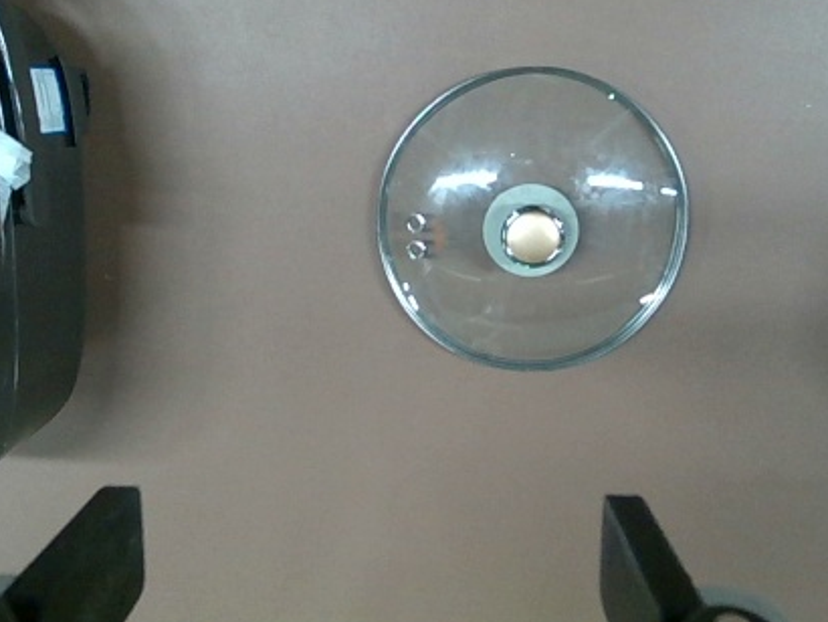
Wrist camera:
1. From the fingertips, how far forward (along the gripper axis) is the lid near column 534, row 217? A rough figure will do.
40 cm
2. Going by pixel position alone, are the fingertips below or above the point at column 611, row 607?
above
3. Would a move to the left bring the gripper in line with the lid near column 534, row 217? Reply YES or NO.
NO
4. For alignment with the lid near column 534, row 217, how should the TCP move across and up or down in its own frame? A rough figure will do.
right: 9 cm, up: 4 cm
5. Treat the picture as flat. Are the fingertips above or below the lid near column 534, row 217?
below
